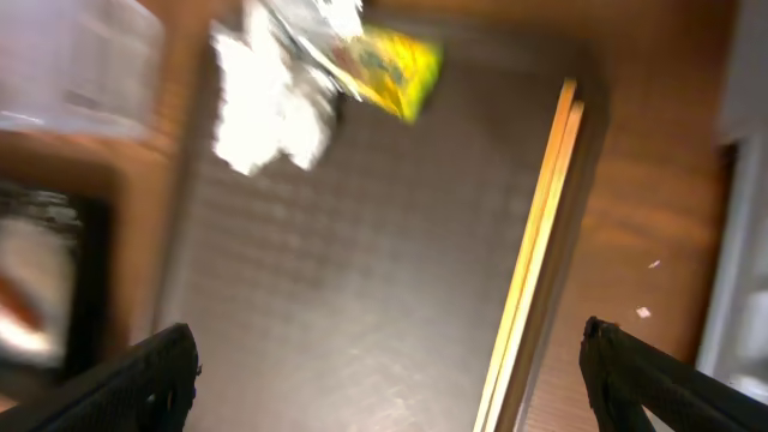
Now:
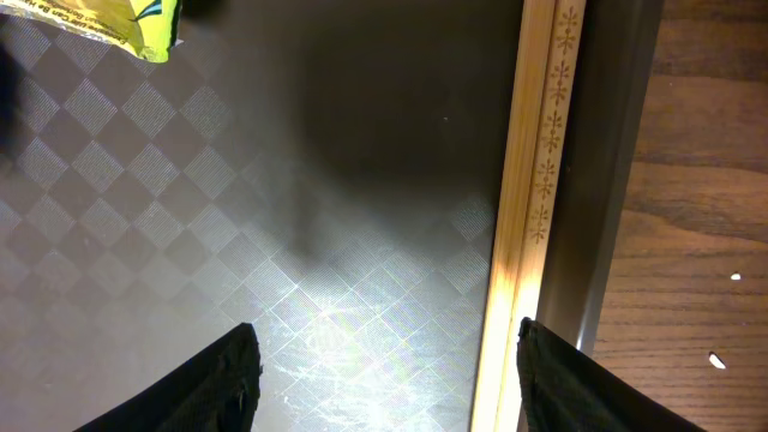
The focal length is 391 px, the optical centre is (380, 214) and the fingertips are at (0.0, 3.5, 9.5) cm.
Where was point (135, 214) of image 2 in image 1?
[375, 182]
